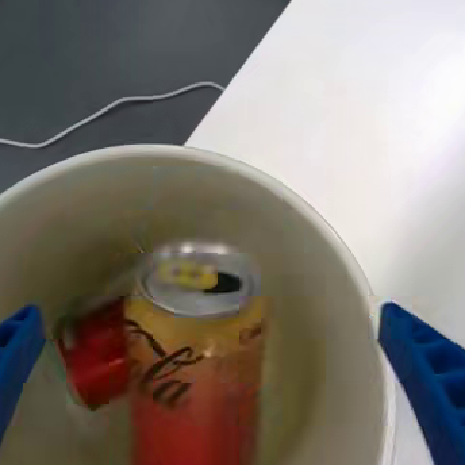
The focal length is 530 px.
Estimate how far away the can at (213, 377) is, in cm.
34.7
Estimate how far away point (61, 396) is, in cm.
36.6
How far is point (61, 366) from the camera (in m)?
0.370
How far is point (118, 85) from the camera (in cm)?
138.0
